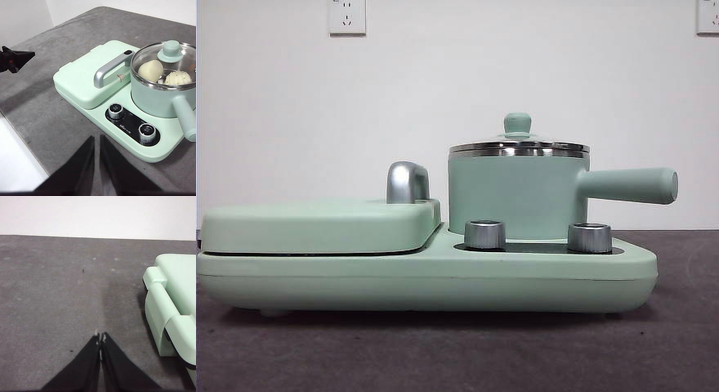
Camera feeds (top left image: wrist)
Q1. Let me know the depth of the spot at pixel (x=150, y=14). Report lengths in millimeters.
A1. About 899 mm.

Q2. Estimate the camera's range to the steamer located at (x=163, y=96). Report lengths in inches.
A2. About 14 in.

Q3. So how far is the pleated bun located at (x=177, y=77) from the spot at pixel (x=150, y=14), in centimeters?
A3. About 64 cm.

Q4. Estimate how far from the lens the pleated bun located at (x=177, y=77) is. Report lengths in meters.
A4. About 0.38 m.

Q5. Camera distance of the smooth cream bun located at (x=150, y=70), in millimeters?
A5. About 416 mm.

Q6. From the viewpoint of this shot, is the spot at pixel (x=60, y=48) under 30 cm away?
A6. No.

